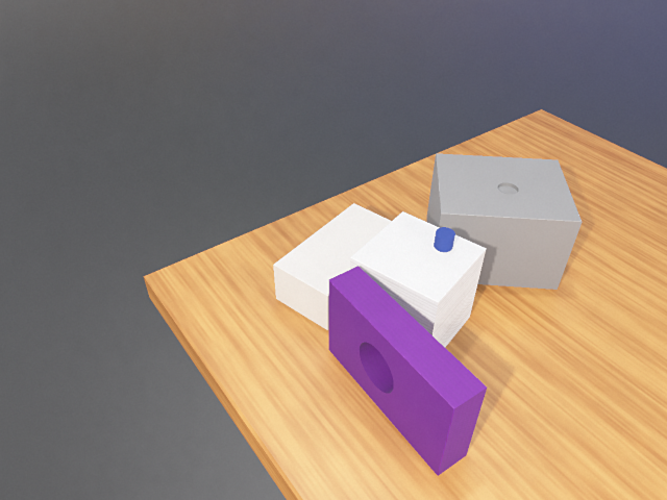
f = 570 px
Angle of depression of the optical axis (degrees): 41°
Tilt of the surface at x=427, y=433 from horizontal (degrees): 90°
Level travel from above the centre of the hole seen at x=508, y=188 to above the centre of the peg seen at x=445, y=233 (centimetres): 9.8cm
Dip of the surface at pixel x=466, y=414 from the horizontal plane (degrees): 90°
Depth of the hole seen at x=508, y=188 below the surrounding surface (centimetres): 0.3cm
